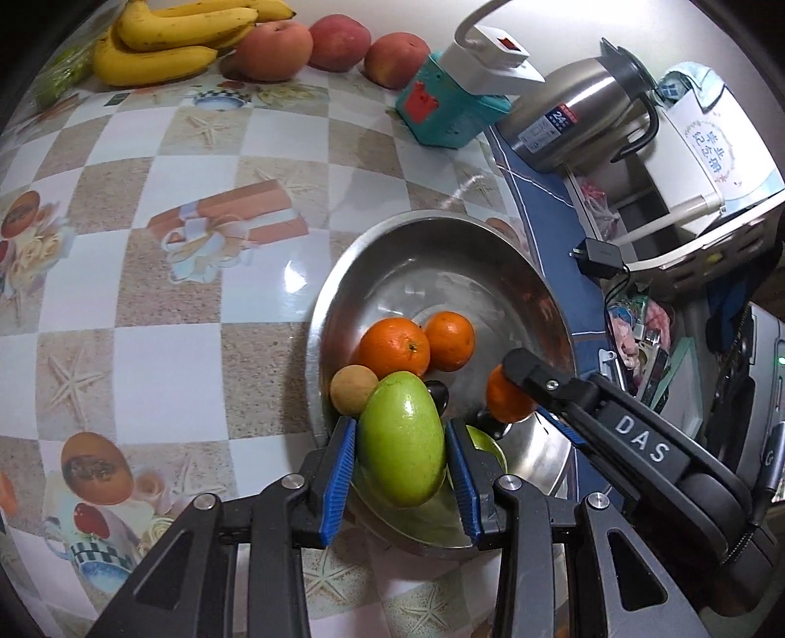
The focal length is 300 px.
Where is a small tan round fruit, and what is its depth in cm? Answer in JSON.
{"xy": [352, 389], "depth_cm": 13.9}
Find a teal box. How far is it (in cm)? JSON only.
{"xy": [441, 113], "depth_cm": 21.1}
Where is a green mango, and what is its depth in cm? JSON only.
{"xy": [403, 436], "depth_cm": 10.1}
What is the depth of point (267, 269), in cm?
15.8
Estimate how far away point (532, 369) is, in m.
0.14
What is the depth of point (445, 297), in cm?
21.8
